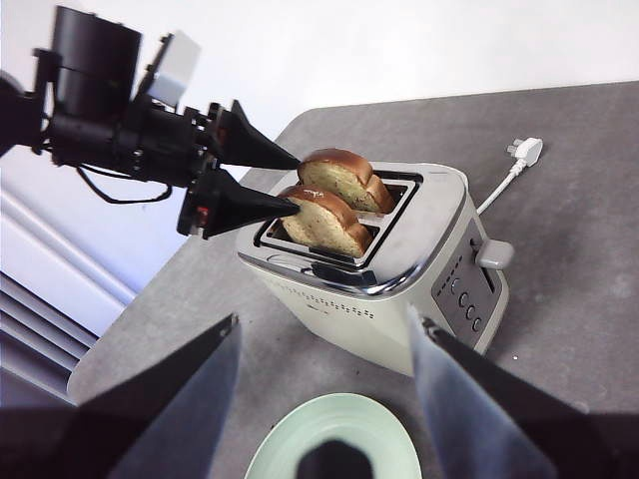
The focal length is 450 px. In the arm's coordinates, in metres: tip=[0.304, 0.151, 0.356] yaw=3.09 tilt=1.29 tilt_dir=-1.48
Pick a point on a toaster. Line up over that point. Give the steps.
Toaster: pixel (399, 274)
Going straight down, the gripper lands: below the picture
Error right in the picture ≈ -0.008 m
Error up in the picture ≈ 0.170 m
Picture right, in the arm's axes = (cos(yaw), sin(yaw)) = (cos(3.09), sin(3.09)) = (-0.999, 0.052)
Picture up, in the arm's axes = (-sin(yaw), cos(yaw)) = (-0.052, -0.999)
Move = error right × picture right + error up × picture up = -0.008 × (-0.999, 0.052) + 0.170 × (-0.052, -0.999) = (-0.001, -0.170) m
New position = tip + move = (0.304, 0.151) + (-0.001, -0.170) = (0.303, -0.019) m
Length of the move = √((-0.001)² + (-0.170)²) = 0.170 m
Lined up already (within 0.02 m)? 0.170 ≥ 0.02, so no
